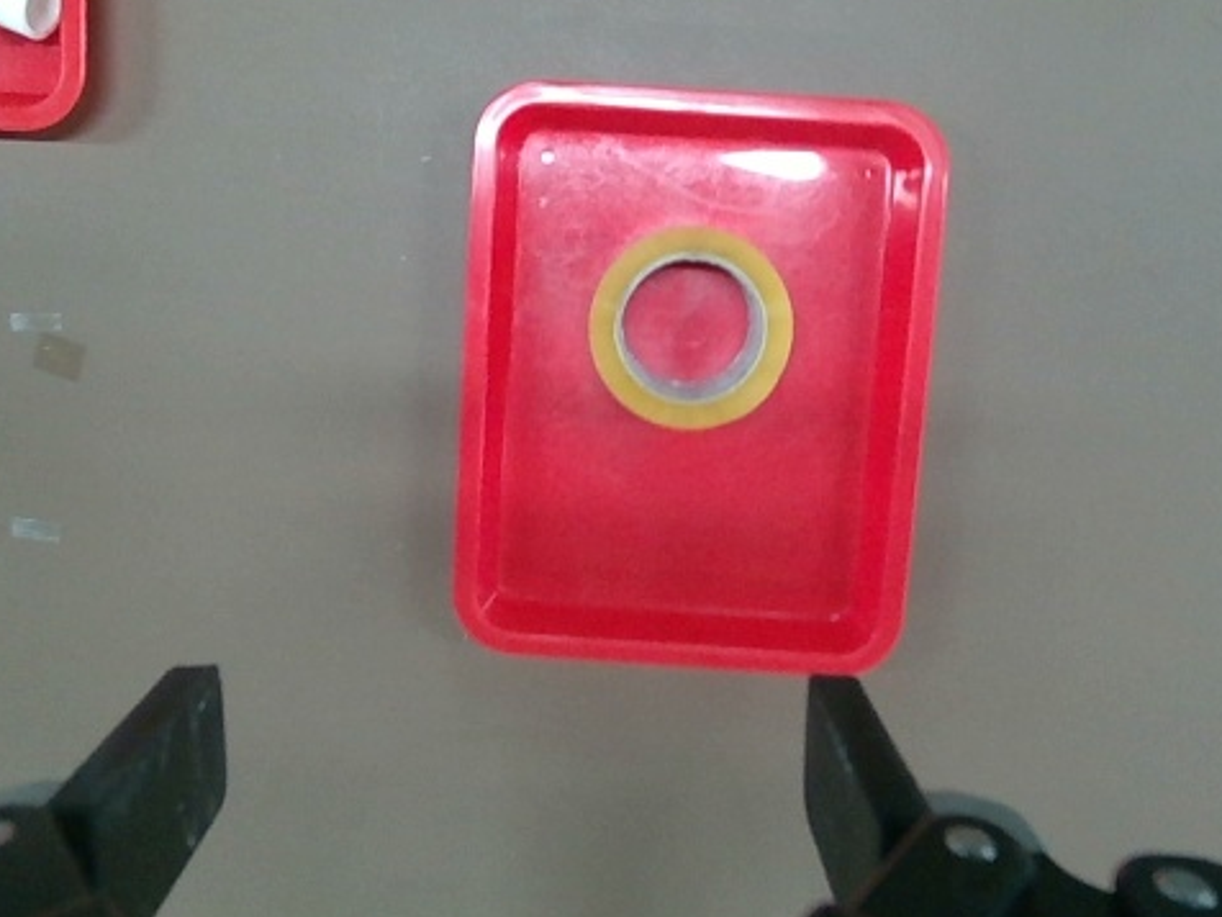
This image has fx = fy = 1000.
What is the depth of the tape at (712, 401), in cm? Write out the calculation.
True span ~ 11.7 cm
Opposite edges: (690, 227), (690, 430)
Apparent span = 430 - 227 = 203 px
Distance from the camera = focal length * true span / apparent span = 1000 * 11.7 / 203 = 57.6 cm
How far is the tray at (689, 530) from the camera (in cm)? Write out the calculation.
True span ~ 32.9 cm
Opposite edges: (677, 664), (715, 93)
Apparent span = sqrt((715 - 677)**2 + (664 - 93)**2) = 572 px
Distance from the camera = focal length * true span / apparent span = 1000 * 32.9 / 572 = 57.5 cm
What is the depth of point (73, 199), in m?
0.591
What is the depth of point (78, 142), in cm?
58.7
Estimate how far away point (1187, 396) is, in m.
0.585
